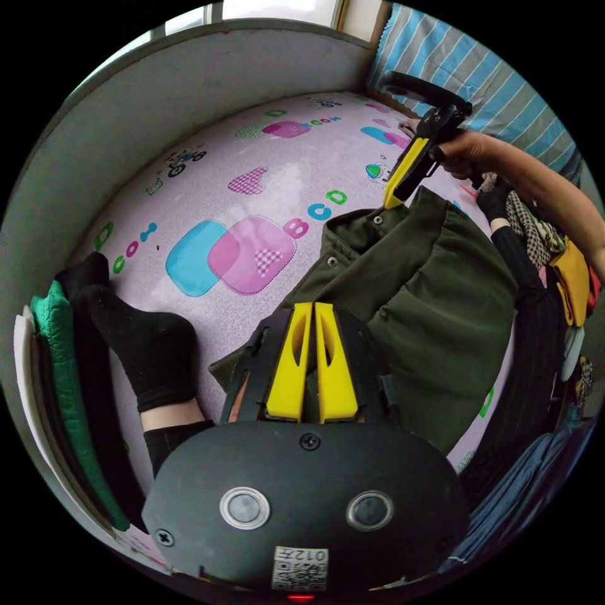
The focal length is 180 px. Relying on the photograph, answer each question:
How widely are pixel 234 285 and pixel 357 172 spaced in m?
0.389

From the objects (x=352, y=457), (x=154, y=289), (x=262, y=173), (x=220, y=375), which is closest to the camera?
(x=352, y=457)

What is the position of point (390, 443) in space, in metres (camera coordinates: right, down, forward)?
(0.028, 0.044, 0.044)

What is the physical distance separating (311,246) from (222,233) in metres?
0.169

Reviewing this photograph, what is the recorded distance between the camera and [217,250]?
28.5cm

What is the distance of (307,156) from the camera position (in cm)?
35.1

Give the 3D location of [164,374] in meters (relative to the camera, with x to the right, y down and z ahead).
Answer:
(-0.184, 0.085, 0.175)

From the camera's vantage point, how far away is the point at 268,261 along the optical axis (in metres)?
0.286

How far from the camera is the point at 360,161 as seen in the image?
363 mm

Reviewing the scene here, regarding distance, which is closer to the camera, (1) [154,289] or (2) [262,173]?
(1) [154,289]

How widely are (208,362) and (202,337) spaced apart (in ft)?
0.138

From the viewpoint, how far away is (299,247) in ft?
0.965

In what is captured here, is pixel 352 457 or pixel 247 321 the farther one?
pixel 247 321

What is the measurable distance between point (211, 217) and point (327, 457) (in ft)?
1.297

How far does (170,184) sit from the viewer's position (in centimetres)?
31.3

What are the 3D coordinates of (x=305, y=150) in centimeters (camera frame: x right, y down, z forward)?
(-0.3, -41.9, 35.7)

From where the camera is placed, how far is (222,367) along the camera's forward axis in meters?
0.180

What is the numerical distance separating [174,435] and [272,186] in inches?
17.95

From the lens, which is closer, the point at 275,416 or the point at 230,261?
the point at 275,416

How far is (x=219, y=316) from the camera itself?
264 millimetres

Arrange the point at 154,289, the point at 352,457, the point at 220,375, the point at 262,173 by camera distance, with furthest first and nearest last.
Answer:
the point at 262,173, the point at 154,289, the point at 220,375, the point at 352,457

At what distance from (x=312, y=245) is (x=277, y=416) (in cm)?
28.1

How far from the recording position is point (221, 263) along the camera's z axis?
11.05 inches
